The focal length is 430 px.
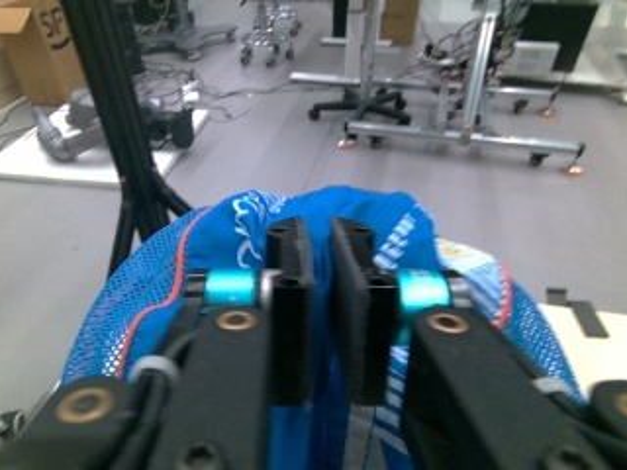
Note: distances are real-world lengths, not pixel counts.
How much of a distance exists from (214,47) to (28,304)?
246.2 cm

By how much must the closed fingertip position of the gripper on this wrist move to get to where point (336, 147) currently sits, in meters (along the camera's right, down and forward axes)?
(0.098, -0.403, 1.836)

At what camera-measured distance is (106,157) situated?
1830 millimetres

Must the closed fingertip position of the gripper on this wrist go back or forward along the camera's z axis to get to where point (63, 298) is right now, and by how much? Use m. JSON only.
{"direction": "forward", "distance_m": 1.127}

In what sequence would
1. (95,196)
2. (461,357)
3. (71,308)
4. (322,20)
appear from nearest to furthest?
(461,357)
(71,308)
(95,196)
(322,20)

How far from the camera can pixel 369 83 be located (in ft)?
7.089

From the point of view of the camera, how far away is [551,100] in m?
2.233

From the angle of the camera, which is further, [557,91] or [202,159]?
[557,91]

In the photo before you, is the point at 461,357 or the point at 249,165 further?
the point at 249,165

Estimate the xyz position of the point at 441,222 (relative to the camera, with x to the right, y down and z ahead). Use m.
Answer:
(0.447, -0.045, 1.544)

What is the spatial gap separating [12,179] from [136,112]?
117.8 centimetres

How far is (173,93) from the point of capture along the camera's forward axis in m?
2.381

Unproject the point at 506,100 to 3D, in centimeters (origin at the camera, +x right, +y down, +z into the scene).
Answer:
(99.8, -70.0, 230.5)

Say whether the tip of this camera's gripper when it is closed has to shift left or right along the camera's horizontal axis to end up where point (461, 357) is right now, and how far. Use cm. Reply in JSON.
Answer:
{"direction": "right", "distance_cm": 2.3}

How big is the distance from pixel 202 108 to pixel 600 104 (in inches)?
80.58

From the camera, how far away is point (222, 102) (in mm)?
2333

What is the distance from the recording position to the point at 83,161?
1810 mm

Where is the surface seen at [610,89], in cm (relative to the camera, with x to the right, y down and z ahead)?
(154.5, -76.5, 236.2)

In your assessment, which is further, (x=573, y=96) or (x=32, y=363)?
(x=573, y=96)

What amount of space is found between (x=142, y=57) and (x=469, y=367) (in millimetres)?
3363

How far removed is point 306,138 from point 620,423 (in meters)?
2.020

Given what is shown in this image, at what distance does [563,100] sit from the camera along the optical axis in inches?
91.26

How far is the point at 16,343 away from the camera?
3.659 feet

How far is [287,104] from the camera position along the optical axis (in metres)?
2.312

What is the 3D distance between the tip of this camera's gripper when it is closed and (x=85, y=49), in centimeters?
98.8

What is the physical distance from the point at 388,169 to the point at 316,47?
164.3 cm

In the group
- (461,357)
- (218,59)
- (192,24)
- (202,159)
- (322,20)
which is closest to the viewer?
(461,357)
